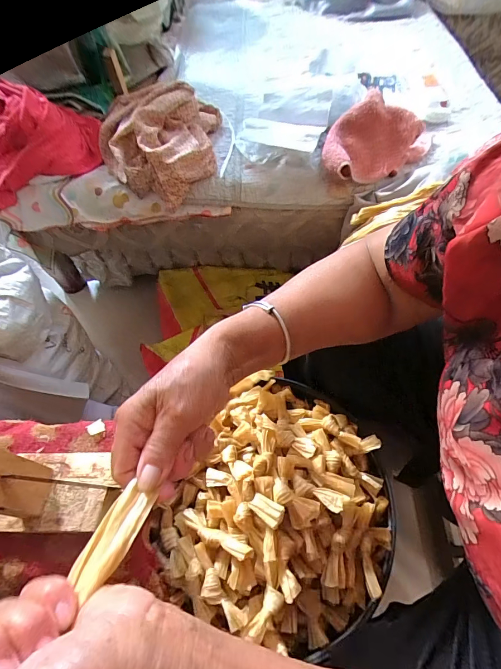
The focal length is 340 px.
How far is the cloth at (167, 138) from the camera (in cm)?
63.9
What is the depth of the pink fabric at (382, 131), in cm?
58.6
